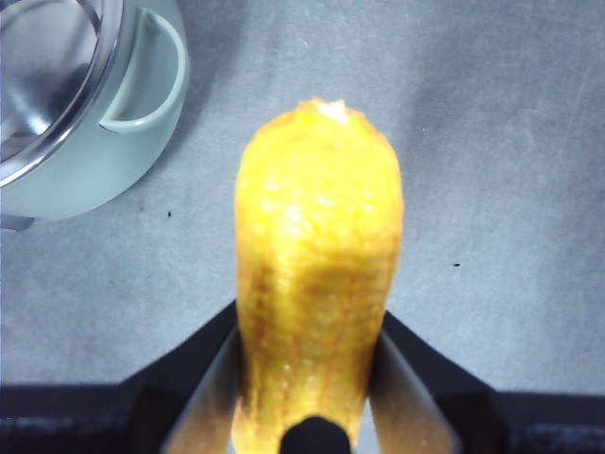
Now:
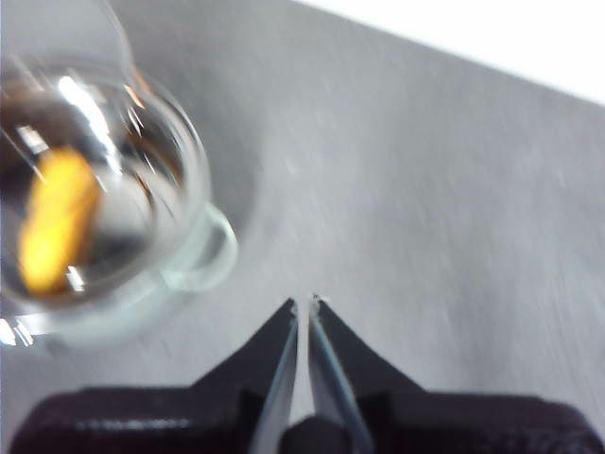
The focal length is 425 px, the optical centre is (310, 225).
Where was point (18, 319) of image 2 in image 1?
out of view
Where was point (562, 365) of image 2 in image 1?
out of view
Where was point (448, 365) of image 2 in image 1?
[528, 198]
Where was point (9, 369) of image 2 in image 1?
[6, 247]
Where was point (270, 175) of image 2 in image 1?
out of view
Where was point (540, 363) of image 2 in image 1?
out of view
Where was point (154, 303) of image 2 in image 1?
[113, 156]
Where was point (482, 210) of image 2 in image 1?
out of view
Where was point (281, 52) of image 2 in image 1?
out of view
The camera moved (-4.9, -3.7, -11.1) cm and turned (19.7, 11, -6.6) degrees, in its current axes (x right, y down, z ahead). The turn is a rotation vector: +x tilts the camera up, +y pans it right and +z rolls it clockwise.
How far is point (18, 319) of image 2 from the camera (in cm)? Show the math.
In image 1: out of view, so can't triangulate
Estimated depth ≈ 29.4 cm
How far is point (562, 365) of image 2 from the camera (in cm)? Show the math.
In image 1: out of view, so can't triangulate
Estimated depth ≈ 51.2 cm
